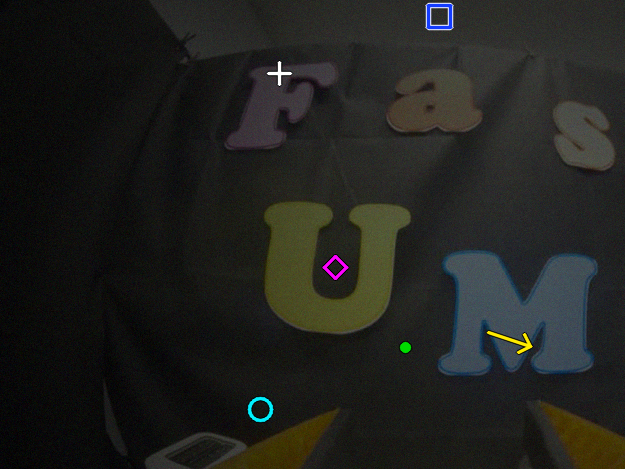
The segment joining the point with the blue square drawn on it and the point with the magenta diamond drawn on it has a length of 83.0 in.
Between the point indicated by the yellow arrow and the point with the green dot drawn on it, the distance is 10.6 in.
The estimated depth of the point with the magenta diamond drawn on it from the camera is 31.5 in.
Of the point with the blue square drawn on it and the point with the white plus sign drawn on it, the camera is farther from the point with the blue square drawn on it.
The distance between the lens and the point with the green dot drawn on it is 27.5 in.
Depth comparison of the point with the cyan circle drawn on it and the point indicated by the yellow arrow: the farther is the point with the cyan circle drawn on it.
